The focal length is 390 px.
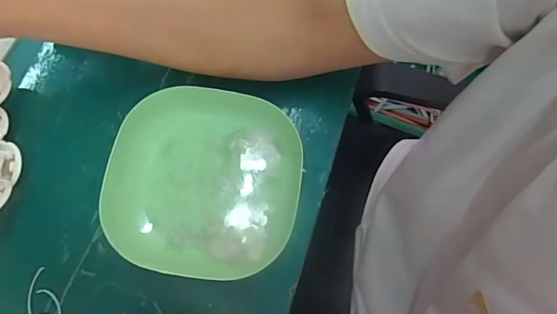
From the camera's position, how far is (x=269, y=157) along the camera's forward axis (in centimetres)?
32.2

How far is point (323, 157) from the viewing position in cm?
33.2

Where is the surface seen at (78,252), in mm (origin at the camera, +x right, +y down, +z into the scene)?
(-154, 73, 298)

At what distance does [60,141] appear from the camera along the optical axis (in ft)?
1.042

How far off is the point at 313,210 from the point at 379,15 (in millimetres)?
153

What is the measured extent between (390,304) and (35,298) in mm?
343

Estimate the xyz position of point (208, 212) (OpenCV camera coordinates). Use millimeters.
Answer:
(-56, 44, 307)

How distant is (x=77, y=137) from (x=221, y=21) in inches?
6.12

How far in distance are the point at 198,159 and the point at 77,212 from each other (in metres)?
0.103

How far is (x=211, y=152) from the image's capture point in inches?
12.66

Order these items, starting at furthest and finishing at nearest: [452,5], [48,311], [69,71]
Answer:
[69,71] → [48,311] → [452,5]

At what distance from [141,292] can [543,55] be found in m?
0.315

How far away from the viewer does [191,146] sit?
0.321m

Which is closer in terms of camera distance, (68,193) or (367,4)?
(367,4)

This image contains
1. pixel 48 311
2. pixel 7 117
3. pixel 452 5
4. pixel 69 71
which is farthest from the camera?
pixel 69 71

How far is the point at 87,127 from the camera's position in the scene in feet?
1.062

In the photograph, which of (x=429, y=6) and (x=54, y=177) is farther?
(x=54, y=177)

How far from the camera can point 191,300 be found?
0.292 metres

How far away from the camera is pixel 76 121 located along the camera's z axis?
325 mm

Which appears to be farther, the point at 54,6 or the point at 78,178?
the point at 78,178

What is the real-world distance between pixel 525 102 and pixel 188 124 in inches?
9.64

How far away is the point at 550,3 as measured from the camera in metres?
0.225

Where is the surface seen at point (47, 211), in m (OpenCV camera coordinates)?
(-0.181, 0.043, 0.303)
